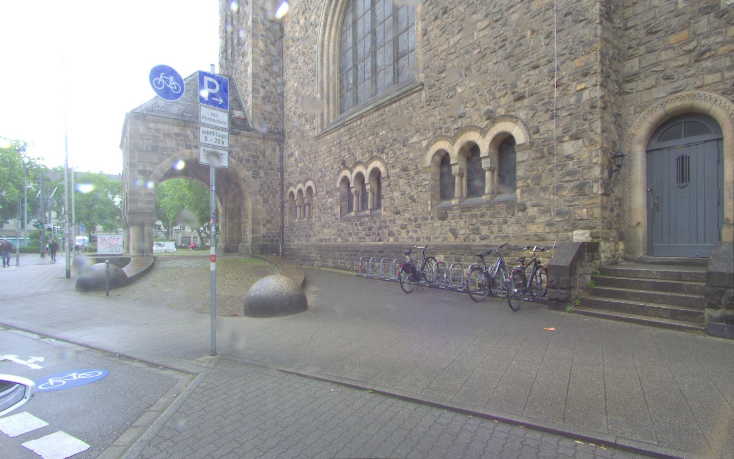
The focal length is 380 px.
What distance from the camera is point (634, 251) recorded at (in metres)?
7.82

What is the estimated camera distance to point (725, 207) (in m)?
6.90

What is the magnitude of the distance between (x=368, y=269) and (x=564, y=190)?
24.2 ft

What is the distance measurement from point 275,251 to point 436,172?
1156 cm

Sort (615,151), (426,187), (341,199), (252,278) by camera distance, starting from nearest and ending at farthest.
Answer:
1. (615,151)
2. (426,187)
3. (252,278)
4. (341,199)

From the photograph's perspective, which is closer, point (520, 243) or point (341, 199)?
point (520, 243)

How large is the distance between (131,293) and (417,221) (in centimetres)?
834

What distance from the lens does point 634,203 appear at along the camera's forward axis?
25.8 ft

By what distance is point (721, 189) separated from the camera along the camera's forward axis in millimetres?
6939

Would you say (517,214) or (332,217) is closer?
(517,214)

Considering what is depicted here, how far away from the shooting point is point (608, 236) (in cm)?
743

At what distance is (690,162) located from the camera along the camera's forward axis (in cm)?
726

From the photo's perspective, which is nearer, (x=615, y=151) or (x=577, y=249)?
(x=577, y=249)

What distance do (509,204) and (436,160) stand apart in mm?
2977

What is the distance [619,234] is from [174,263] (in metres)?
15.7

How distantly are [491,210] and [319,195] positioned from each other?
30.9 ft

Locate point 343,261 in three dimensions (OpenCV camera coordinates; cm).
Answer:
(-96, 95, 1510)

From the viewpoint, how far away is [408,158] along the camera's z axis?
12082 millimetres

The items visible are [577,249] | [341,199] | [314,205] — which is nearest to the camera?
[577,249]

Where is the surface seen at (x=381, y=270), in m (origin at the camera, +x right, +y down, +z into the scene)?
(0.46, 1.11, 12.61)

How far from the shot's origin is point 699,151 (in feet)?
23.5

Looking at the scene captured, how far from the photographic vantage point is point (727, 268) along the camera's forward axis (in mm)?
5005

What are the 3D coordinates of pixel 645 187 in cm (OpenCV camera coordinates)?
(576, -96, 779)
